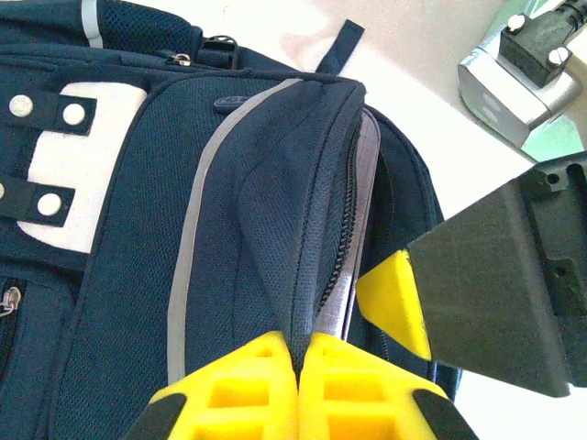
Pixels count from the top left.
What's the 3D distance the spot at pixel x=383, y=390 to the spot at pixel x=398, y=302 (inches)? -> 2.3 inches
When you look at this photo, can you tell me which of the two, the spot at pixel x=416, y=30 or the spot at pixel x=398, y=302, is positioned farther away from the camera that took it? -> the spot at pixel x=416, y=30
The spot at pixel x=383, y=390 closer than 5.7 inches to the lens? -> yes
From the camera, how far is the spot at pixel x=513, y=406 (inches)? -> 13.6 inches
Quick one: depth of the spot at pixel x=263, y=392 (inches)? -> 2.8 inches
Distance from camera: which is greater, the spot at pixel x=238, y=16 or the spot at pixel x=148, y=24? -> the spot at pixel x=238, y=16
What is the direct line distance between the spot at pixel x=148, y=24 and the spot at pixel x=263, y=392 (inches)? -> 10.7 inches
